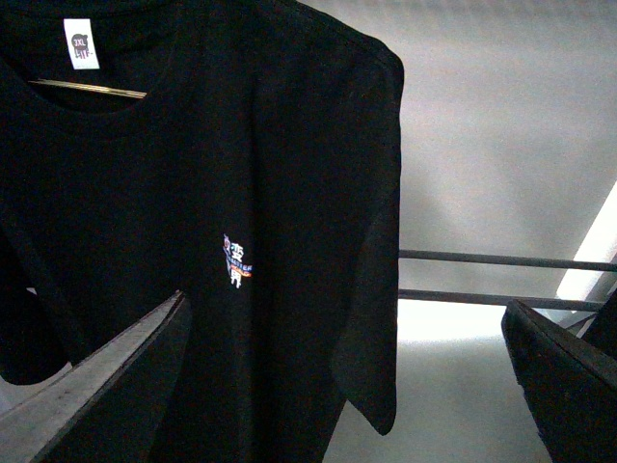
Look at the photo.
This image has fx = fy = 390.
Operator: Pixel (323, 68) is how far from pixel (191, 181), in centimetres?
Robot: Around 12.9 centimetres, point to point.
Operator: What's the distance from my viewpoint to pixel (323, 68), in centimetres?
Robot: Looks like 23.3 centimetres.
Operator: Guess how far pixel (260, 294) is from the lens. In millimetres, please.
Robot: Maybe 341 millimetres.
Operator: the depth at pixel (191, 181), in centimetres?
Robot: Looks like 29.1 centimetres.
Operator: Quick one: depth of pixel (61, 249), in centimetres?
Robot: About 35.4 centimetres.
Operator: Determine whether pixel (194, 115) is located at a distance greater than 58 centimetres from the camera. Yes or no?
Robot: no
